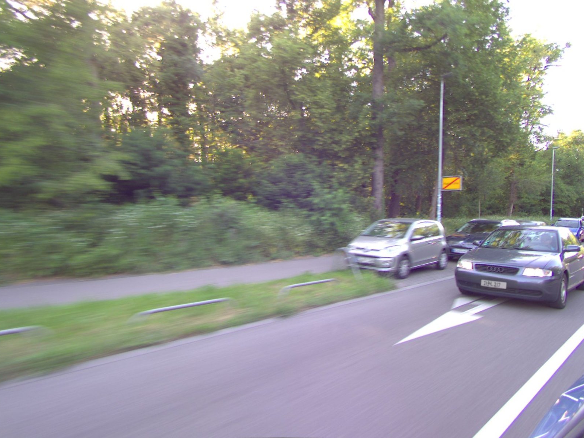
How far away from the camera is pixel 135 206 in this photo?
33.0ft

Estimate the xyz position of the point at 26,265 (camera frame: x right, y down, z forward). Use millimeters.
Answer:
(-5422, 917, 7264)

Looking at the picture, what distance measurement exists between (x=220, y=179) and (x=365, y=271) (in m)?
8.08

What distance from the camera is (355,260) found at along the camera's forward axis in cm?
801

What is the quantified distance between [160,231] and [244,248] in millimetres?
2483

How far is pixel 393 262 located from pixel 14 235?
836 centimetres

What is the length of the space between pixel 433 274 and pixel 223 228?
20.7ft

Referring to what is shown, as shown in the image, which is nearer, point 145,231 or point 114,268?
point 114,268

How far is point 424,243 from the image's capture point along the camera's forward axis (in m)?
9.81

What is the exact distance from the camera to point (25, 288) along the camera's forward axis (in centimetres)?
651

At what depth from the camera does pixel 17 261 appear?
7.07 meters

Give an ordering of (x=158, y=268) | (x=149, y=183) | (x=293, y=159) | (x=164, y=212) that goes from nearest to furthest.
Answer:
(x=158, y=268) < (x=164, y=212) < (x=149, y=183) < (x=293, y=159)

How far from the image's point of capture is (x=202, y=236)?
10465 mm

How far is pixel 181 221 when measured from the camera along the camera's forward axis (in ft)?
32.0

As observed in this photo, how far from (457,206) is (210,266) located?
91.0ft

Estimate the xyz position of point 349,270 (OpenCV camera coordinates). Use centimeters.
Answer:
(140, 121, 899)

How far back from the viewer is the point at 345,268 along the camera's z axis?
30.7 ft

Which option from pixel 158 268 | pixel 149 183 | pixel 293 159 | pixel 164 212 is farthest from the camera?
pixel 293 159

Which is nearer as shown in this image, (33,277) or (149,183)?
(33,277)

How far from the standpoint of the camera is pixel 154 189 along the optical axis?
11.0 m

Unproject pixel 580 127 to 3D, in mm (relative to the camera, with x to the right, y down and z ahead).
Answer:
(54193, -16541, 69342)

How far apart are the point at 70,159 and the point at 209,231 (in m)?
4.61

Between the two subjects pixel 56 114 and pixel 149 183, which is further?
pixel 149 183
